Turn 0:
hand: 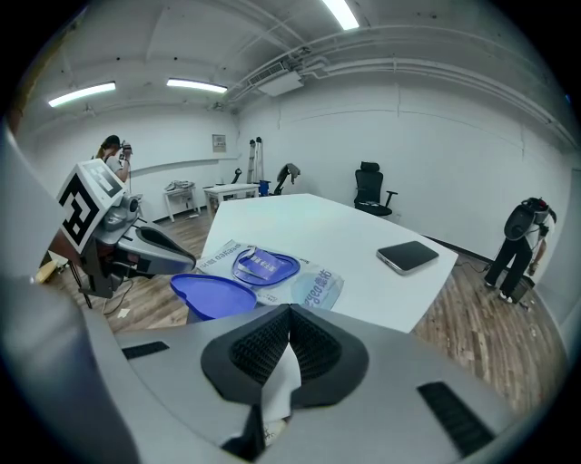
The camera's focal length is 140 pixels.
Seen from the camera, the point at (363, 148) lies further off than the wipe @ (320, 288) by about 6 ft.
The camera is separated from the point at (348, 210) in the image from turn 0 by 2 ft.
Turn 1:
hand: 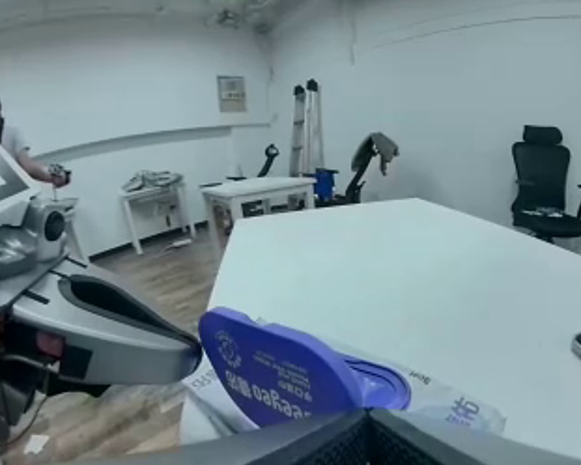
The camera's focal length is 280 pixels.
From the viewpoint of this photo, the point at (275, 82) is 14 ft away.
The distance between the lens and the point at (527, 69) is 6 ft.
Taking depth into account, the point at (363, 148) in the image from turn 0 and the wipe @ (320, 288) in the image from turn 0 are 9 ft apart.
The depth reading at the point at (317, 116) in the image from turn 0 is 7 ft.
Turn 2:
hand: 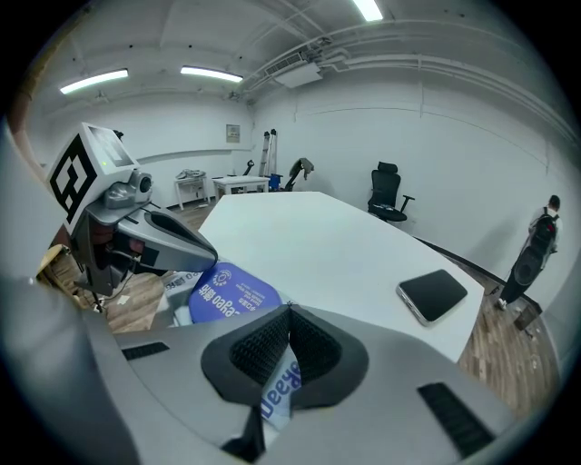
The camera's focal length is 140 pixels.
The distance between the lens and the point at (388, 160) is 6 ft.
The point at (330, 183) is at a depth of 9 ft.
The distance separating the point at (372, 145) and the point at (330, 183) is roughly 4 ft.
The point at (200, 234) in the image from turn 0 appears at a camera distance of 7 ft.
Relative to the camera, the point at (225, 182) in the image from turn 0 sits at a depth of 13 ft.
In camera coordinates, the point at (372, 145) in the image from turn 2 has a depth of 6 ft.
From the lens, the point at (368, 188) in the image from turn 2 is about 7 ft away.
